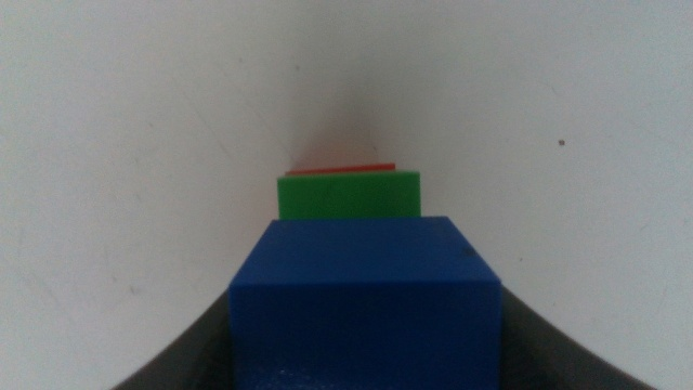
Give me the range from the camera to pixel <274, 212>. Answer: Approx. 26.8 cm
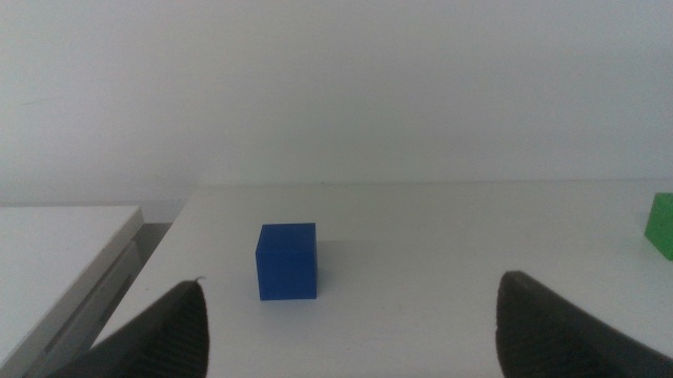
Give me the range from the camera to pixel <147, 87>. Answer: Approx. 59.5 cm
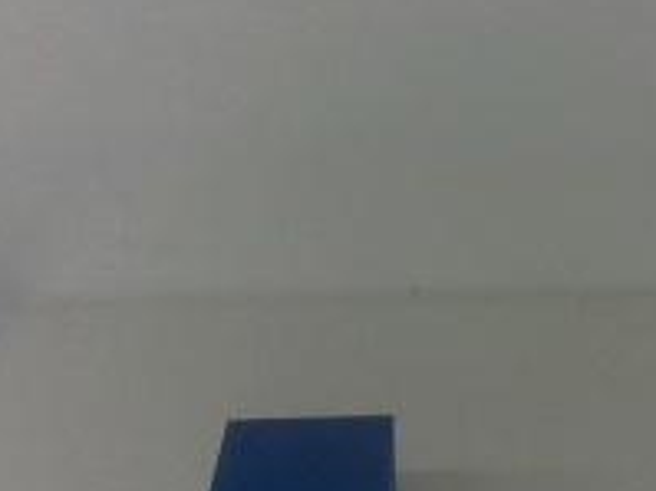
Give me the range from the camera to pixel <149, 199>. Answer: Approx. 64.1 cm
